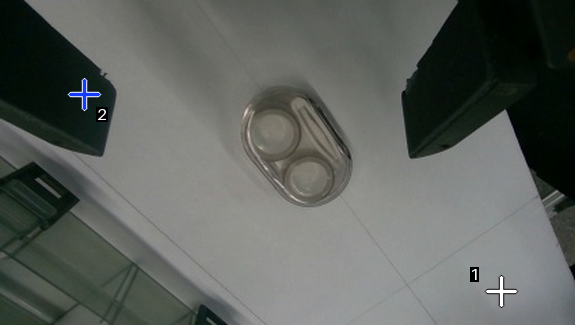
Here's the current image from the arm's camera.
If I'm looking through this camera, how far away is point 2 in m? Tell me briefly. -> About 0.076 m from the camera.
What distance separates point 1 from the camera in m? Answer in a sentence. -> It's roughly 0.222 m from the lens.
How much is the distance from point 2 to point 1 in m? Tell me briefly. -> Just about 0.284 m.
